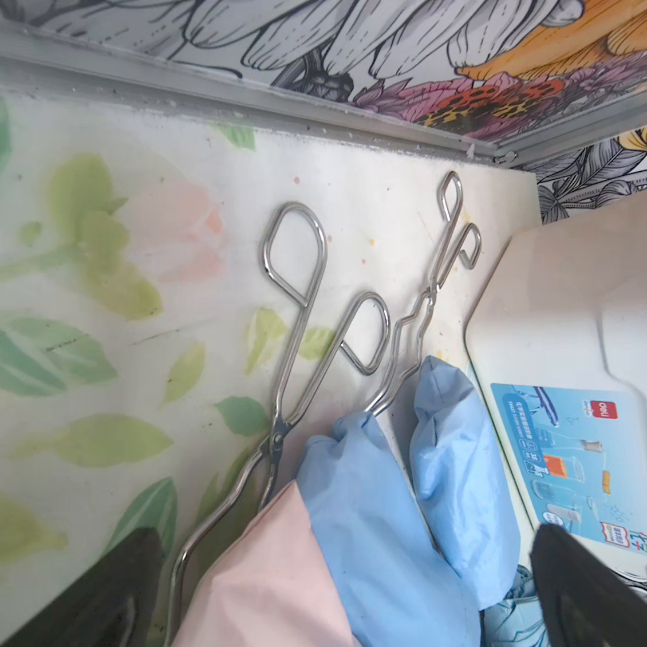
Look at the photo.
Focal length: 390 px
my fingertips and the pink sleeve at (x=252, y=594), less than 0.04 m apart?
No

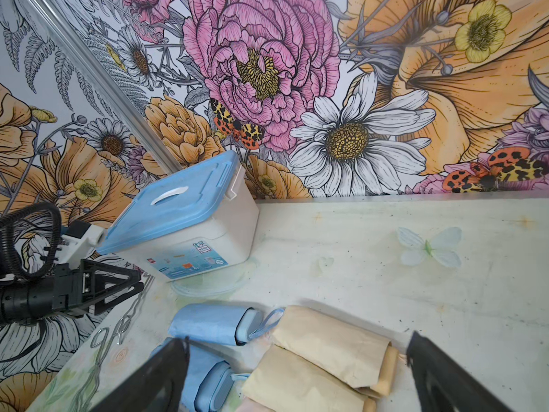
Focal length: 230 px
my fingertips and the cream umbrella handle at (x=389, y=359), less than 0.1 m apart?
No

